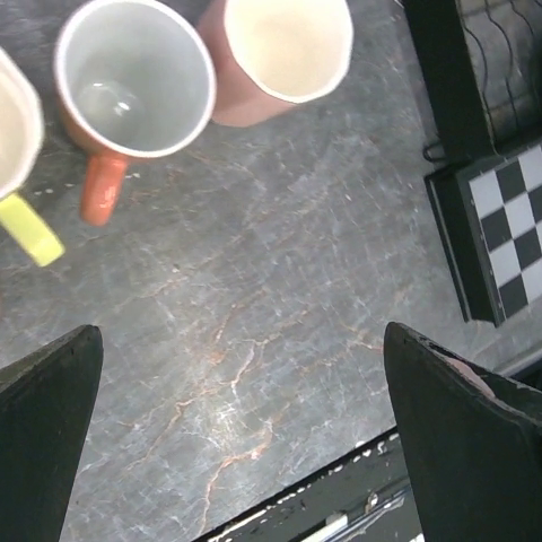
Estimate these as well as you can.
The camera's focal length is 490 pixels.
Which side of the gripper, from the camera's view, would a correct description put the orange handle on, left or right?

Left

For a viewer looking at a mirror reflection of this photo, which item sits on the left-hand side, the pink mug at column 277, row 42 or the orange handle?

The pink mug

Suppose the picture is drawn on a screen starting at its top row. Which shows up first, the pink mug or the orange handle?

The pink mug

